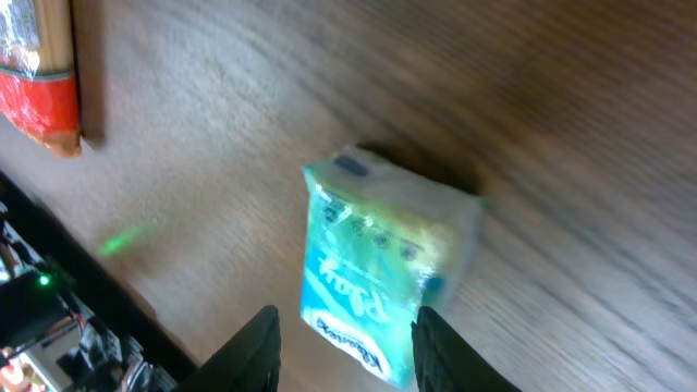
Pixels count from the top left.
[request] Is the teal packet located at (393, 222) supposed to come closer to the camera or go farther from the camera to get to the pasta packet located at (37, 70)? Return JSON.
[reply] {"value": "farther"}
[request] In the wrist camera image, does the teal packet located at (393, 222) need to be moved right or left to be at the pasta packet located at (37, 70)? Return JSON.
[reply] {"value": "left"}
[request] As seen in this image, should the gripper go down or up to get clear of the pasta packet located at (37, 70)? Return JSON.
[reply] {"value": "down"}
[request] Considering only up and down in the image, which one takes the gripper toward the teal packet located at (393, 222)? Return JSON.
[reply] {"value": "up"}
